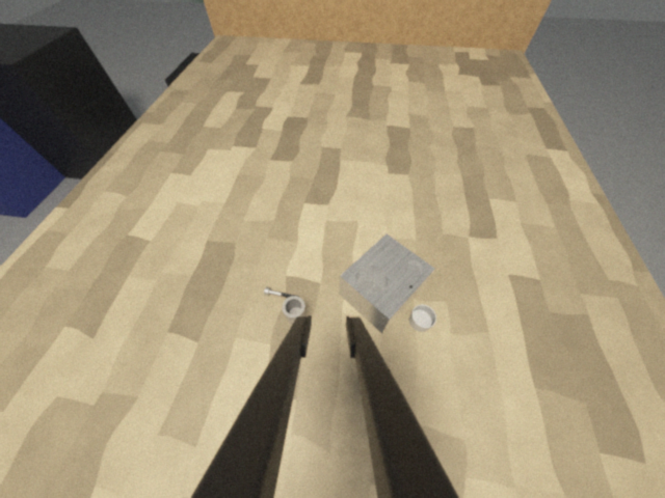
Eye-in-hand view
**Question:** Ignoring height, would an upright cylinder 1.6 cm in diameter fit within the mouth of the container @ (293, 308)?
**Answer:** yes

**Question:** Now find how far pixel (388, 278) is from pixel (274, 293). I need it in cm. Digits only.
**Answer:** 18.1

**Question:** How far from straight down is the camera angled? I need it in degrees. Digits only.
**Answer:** 33

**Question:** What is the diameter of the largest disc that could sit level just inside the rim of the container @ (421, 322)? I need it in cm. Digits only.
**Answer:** 3.3

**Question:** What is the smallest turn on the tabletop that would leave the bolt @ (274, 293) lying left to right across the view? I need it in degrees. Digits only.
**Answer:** 13

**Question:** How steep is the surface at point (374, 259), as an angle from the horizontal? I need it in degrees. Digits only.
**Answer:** 1

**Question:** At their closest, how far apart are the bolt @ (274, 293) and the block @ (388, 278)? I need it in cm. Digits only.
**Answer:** 6.4

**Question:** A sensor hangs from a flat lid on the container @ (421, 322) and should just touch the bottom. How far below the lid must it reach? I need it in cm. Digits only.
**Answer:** 1.8

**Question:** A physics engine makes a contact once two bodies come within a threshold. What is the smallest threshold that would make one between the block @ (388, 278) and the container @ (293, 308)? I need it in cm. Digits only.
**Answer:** 6.0

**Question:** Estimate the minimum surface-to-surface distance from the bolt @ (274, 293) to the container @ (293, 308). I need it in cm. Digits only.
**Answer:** 0.7

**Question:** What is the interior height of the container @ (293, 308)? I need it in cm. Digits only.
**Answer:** 3.4

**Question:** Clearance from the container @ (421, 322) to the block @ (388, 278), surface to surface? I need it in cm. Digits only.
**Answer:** 1.2

